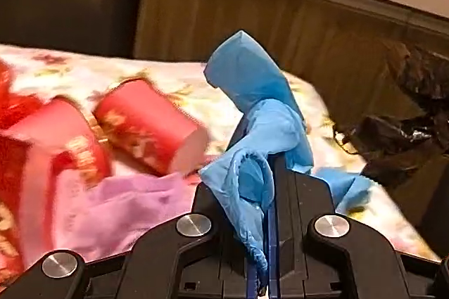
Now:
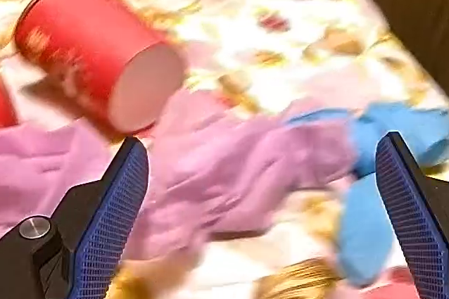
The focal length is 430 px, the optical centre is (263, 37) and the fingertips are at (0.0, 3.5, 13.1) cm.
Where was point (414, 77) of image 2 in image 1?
[346, 151]
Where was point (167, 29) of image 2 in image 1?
[181, 110]
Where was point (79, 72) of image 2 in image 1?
[151, 143]
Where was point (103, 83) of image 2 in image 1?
[166, 151]
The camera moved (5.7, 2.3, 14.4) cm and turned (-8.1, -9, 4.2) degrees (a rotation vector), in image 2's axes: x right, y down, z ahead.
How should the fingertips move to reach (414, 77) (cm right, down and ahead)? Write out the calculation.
Match in image 1: (346, 151)
Lens distortion: small
Corrected for the turn = (346, 151) rotated by (8.1, 9, -4.2) degrees = (422, 82)
Shift in x = 422 - 414 = 8 px, too small to triangulate
Depth by eye ≈ 32.0 cm
Right of the camera ≈ 11.8 cm
Down from the camera ≈ 3.2 cm
Offset = (right, down, depth) - fingertips = (11.8, 3.2, 32.0) - (0.0, 3.5, 13.1) = (11.8, -0.3, 18.9) cm
Between the fingers? no
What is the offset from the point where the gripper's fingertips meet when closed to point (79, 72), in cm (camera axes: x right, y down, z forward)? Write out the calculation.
Match in image 1: (151, 143)
Lens distortion: noticeable, but triangulation still works here
Corrected for the turn = (151, 143) rotated by (8.1, 9, -4.2) degrees = (228, 83)
Shift in x = 228 - 79 = 149 px
Pixels from centre = 228 - 263 = -35 px
Depth = (focal length · move right - pixels from centre · move ahead) / shift = (430 · 5.7 - (-35) · 14.4) / 149 = (2451 - (-504)) / 149 = 2955 / 149 = 19.8 cm
Right of the camera ≈ -9.1 cm
Down from the camera ≈ 1.8 cm
Offset = (right, down, depth) - fingertips = (-9.1, 1.8, 19.8) - (0.0, 3.5, 13.1) = (-9.1, -1.7, 6.7) cm
Between the fingers? no
